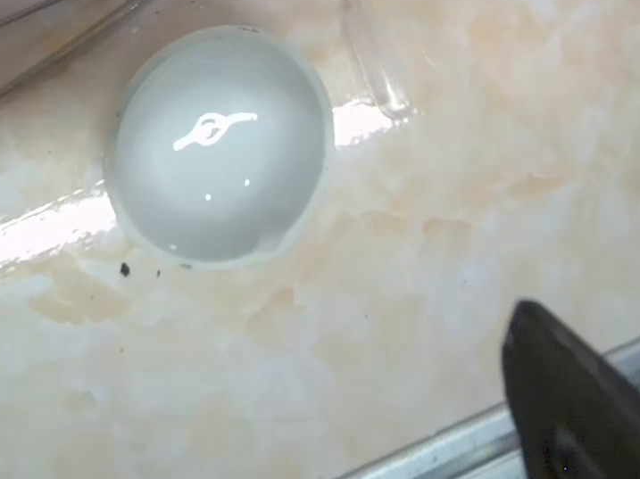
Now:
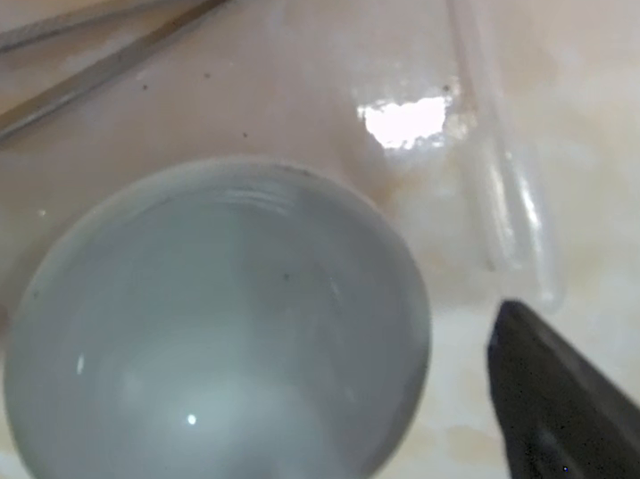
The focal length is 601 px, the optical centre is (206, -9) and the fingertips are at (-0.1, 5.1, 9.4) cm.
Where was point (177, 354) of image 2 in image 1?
[196, 156]
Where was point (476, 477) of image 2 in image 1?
[388, 243]
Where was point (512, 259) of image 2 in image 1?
[385, 93]
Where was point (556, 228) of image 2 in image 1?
[408, 72]
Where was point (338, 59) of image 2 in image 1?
out of view
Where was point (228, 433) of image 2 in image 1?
[229, 201]
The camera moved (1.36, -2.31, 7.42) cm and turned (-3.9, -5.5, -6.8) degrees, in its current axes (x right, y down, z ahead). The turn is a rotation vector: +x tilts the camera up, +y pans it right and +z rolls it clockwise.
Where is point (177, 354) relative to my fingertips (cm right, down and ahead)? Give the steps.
Match in image 1: (196, 156)
Lens distortion: small
Without the rotation = (196, 156) rotated by (3.9, 5.5, 6.8) degrees = (237, 114)
Shift in y = 114 - 354 = -240 px
Pixels from centre = 114 - (-9) = 123 px
Depth = (focal length · move down - pixels from centre · move ahead) / shift = (601 · (-2.31) - 123 · 7.42) / (-240) = (-1388.31 - 912.66) / (-240) = -2300.97 / (-240) = 9.6 cm
Right of the camera ≈ -0.5 cm
Down from the camera ≈ 5.4 cm
From the fingertips = (right, down, depth) - fingertips = (-0.5, 5.4, 9.6) - (-0.1, 5.1, 9.4) = (-0.4, 0.3, 0.2) cm
Is that point where the fingertips would close? yes
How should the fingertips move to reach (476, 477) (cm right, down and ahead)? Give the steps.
Match in image 1: (388, 243)
Lens distortion: small
Without the rotation = (388, 243) rotated by (3.9, 5.5, 6.8) degrees = (418, 226)
Shift in y = 226 - 477 = -251 px
Pixels from centre = 226 - (-9) = 235 px
Depth = (focal length · move down - pixels from centre · move ahead) / shift = (601 · (-2.31) - 235 · 7.42) / (-251) = (-1388.31 - 1743.7) / (-251) = -3132.01 / (-251) = 12.5 cm
Right of the camera ≈ 5.7 cm
Down from the camera ≈ 9.5 cm
From the fingertips = (right, down, depth) - fingertips = (5.7, 9.5, 12.5) - (-0.1, 5.1, 9.4) = (5.8, 4.4, 3.1) cm
Is that point where the fingertips would close? no
